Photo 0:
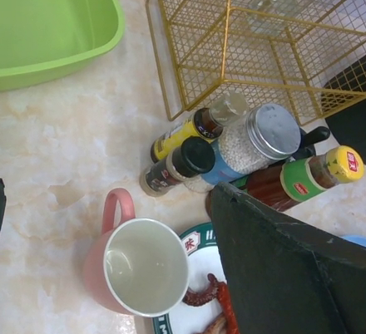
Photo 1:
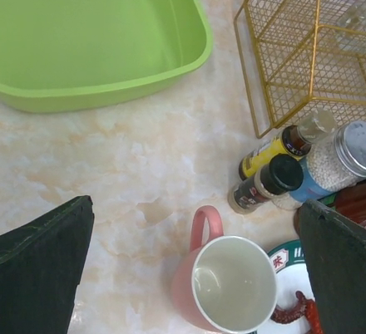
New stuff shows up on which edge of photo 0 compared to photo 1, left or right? right
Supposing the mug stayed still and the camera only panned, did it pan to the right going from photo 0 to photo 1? no
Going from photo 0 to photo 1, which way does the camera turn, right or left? left
